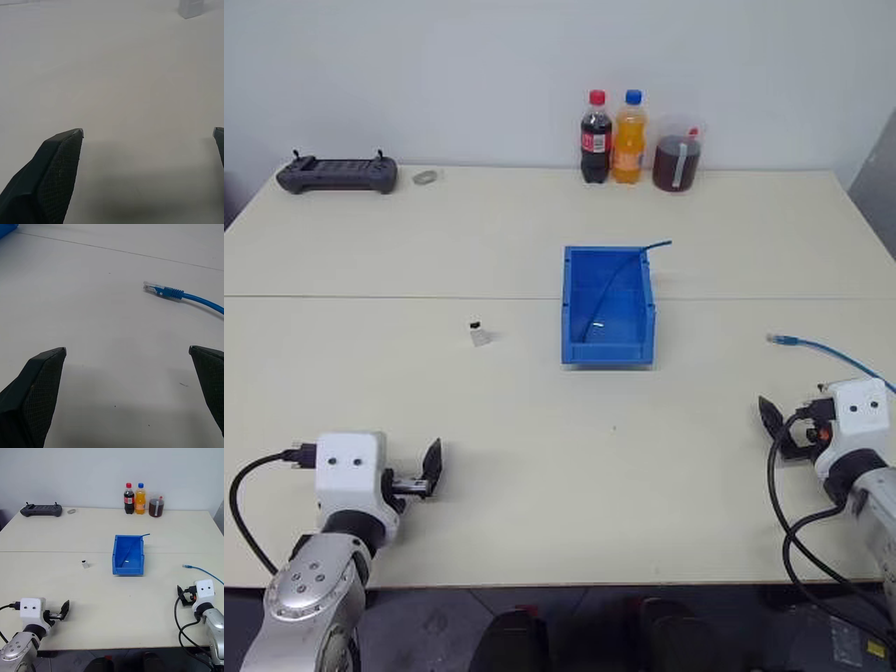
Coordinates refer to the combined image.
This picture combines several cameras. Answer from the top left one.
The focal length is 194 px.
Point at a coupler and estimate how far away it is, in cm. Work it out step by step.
Pixel: (191, 7)
Opposite edges: (178, 8), (203, 8)
Size in pixels = 203 − 178 = 25 px
Actual size ≈ 2.6 cm
Depth = focal length × actual size / size in pixels = 194 × 2.6 / 25 = 20.2 cm
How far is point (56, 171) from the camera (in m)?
0.066
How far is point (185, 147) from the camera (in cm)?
10.9
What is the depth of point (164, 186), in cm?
9.8
